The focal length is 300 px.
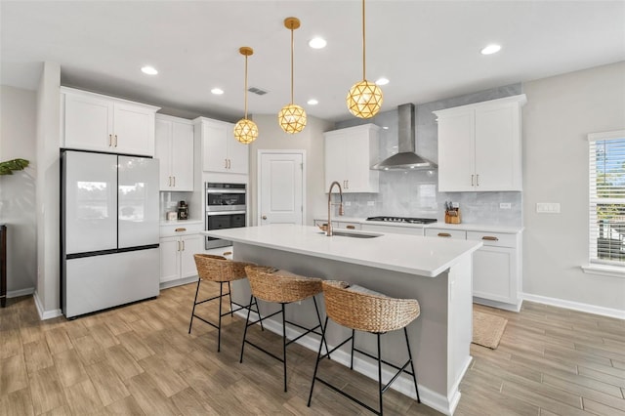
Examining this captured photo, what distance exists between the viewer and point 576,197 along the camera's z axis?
136 inches

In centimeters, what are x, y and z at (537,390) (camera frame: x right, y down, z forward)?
(155, 125, 205)

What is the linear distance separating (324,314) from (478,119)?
10.4 feet

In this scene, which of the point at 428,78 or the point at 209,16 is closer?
the point at 209,16

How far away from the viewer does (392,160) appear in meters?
4.54

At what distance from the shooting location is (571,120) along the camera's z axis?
3480 mm

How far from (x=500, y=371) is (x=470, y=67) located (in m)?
3.03

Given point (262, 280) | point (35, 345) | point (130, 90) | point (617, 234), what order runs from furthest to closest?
point (130, 90) > point (617, 234) > point (35, 345) > point (262, 280)

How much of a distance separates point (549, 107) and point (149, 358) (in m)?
5.00

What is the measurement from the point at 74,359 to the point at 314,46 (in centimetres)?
344

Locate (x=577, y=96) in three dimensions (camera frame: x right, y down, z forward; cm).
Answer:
(306, -129, 344)

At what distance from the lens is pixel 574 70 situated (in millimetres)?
3434

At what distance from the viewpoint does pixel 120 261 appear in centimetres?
356

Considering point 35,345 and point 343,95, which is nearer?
point 35,345

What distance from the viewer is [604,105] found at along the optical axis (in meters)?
3.29

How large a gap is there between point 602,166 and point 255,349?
4.17 meters

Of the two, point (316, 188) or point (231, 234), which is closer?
point (231, 234)

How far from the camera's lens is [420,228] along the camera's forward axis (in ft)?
13.0

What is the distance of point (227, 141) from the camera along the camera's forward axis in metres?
4.95

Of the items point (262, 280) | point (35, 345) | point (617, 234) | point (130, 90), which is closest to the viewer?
point (262, 280)

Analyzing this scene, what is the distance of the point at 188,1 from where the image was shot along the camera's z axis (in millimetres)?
2217

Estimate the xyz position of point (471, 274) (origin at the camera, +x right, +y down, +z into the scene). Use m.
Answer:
(1.24, 0.52, 2.33)

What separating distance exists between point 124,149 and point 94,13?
70.0 inches
